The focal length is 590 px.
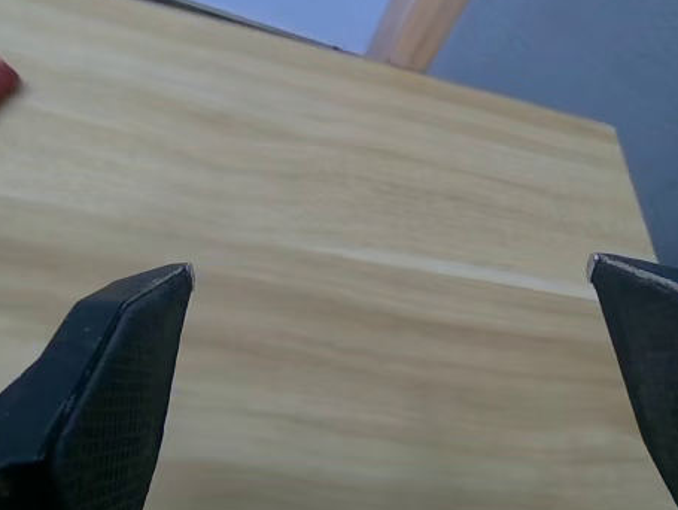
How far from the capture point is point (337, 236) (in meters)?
0.21

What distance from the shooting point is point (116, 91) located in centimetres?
21.7

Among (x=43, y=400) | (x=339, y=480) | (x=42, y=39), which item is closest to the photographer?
(x=43, y=400)

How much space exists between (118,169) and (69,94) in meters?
0.04

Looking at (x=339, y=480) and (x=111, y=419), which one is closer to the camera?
(x=111, y=419)

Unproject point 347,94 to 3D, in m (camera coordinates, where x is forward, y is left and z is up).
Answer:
(0.249, -0.004, 0.069)

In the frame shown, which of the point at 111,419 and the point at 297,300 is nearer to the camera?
the point at 111,419

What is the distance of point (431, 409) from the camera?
177 millimetres

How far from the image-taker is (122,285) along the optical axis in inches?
3.48

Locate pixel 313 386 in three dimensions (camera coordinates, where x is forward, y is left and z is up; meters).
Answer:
(0.171, 0.007, -0.038)

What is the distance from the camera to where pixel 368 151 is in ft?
0.77

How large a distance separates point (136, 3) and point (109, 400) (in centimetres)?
22.3

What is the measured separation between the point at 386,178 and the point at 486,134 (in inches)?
2.47

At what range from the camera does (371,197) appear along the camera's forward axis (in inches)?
8.70

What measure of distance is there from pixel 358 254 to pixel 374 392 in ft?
0.16

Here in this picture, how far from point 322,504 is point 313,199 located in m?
0.10

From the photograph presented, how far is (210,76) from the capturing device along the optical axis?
0.23 m

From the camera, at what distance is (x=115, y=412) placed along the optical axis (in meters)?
0.07

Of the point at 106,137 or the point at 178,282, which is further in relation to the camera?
the point at 106,137

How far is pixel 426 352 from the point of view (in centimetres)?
18.8

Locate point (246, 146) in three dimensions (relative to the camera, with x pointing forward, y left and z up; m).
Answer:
(0.219, 0.035, 0.041)

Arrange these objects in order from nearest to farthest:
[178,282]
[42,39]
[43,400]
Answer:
[43,400] → [178,282] → [42,39]

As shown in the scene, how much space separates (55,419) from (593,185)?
25.5 centimetres
